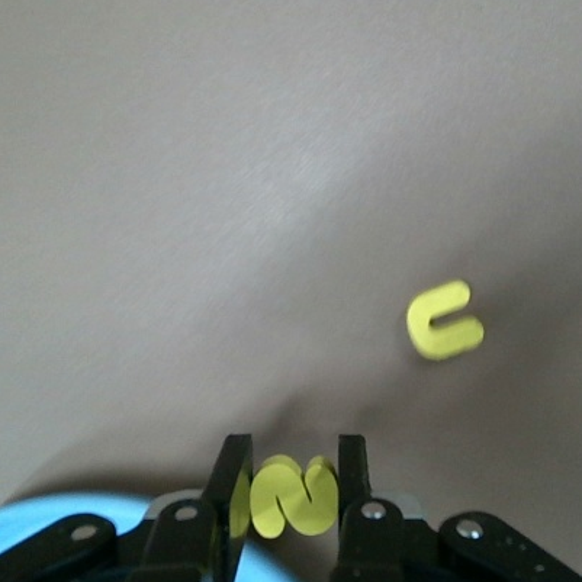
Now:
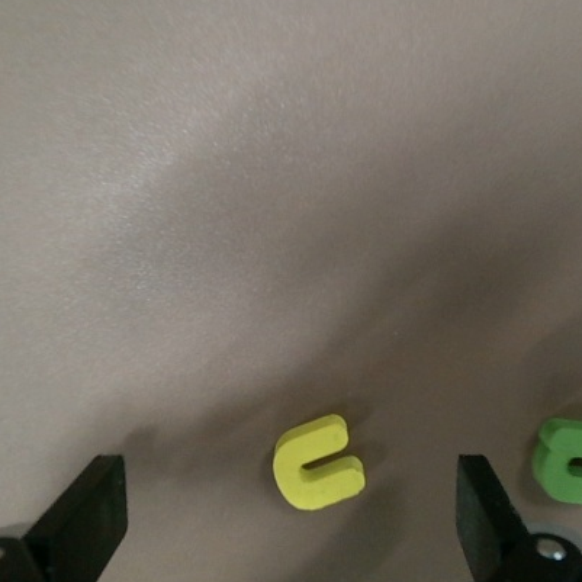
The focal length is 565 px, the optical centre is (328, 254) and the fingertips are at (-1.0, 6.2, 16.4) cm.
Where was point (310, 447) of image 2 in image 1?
[437, 303]
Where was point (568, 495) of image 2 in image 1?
out of view
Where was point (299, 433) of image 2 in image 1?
[429, 292]
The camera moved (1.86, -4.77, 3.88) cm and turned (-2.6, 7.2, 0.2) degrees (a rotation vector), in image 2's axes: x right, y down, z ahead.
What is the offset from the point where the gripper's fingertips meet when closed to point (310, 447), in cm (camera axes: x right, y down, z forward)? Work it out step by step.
Same point in image 1: (437, 303)
Lens distortion: small
Corrected for the turn = (437, 303) rotated by (2.6, -7.2, -0.2) degrees = (365, 276)
Disparity in y = 276 − 447 = -171 px
Pixels from centre = 276 − 254 = 22 px
Depth = (focal length × move down − pixels from centre × move ahead) / disparity = (565 × (-4.77) − 22 × 3.88) / (-171) = (-2695.05 − 85.36) / (-171) = -2780.41 / (-171) = 16.3 cm
Right of the camera = (x − centre x) × depth / focal length = (310 − 328) × 16.3 / 565 = -0.5 cm
Down from the camera = (y − centre y) × depth / focal length = (447 − 254) × 16.3 / 565 = 5.6 cm
From the fingertips = (right, down, depth) − fingertips = (-0.5, 5.6, 16.3) − (-1.0, 6.2, 16.4) = (0.5, -0.6, -0.1) cm
If I closed now, would that point be between the fingertips? yes
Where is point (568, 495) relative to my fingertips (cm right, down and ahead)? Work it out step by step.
Same point in image 1: out of view, so can't triangulate
Depth by eye ≈ 16.6 cm
Right of the camera = (x − centre x) × depth / focal length = (568 − 328) × 16.6 / 565 = 7.1 cm
Down from the camera = (y − centre y) × depth / focal length = (495 − 254) × 16.6 / 565 = 7.1 cm
From the fingertips = (right, down, depth) − fingertips = (7.1, 7.1, 16.6) − (-1.0, 6.2, 16.4) = (8.1, 0.9, 0.2) cm
If I closed now, would that point be between the fingertips? no
